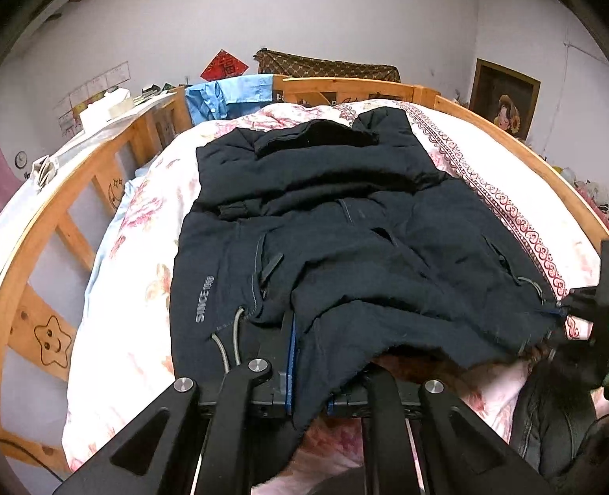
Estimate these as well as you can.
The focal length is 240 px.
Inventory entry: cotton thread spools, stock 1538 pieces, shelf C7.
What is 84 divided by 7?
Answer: 84 divided by 7 is 12.
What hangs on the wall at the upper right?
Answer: It is a dark framed picture.
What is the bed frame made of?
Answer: The bed frame is made of wood.
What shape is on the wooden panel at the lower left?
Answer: A smiling star
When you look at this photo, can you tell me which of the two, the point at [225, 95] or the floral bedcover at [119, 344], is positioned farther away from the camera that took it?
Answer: point at [225, 95]
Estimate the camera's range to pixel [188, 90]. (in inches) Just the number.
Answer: 35.0
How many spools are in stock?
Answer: 1538 pieces
